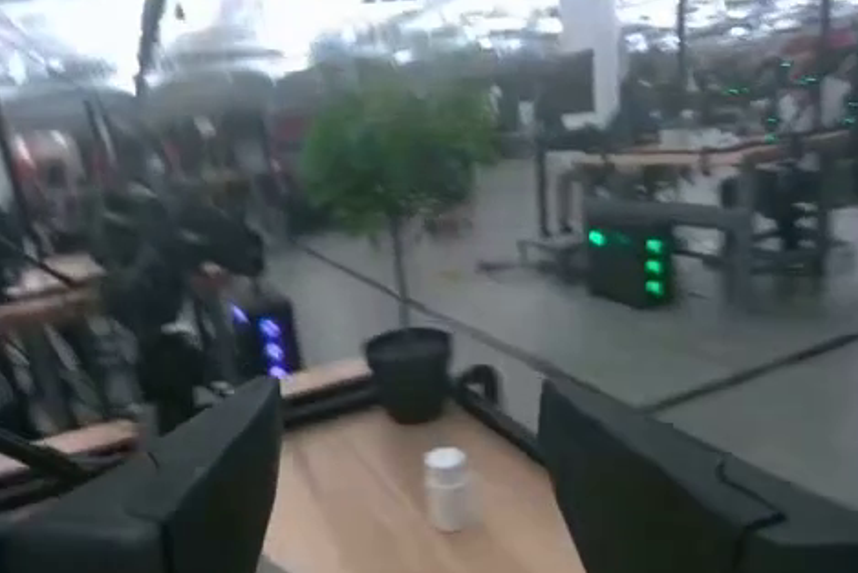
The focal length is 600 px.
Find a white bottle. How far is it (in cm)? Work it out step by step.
Location: (447, 467)
Edge pixels: (442, 447), (453, 530)
Span in pixels = √((453 - 442)² + (530 - 447)²) = 84 px
Actual span ≈ 8.1 cm
Distance from the camera = focal length · actual span / span in pixels = 600 · 8.1 / 84 = 57.9 cm
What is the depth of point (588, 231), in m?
3.736
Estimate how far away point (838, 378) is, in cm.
238.6
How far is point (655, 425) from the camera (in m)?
0.081
